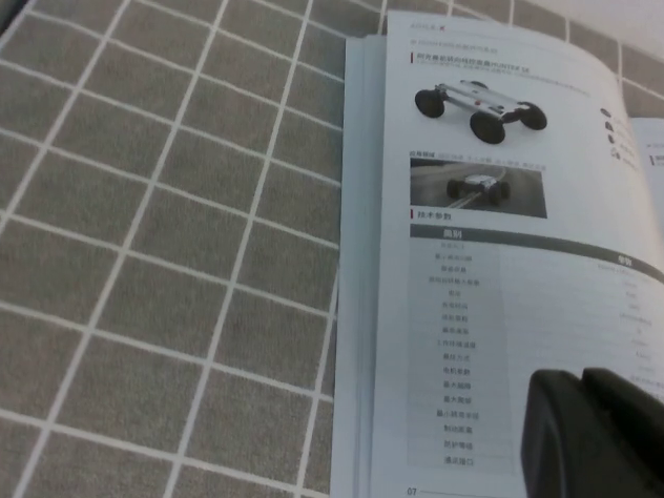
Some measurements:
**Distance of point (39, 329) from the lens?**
24.4 centimetres.

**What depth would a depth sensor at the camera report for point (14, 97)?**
29.7 centimetres.

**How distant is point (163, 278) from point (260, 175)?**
8.0 centimetres.

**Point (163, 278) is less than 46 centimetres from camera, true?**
Yes.

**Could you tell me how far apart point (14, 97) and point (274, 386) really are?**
18.0 centimetres.

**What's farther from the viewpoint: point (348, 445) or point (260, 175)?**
Point (260, 175).

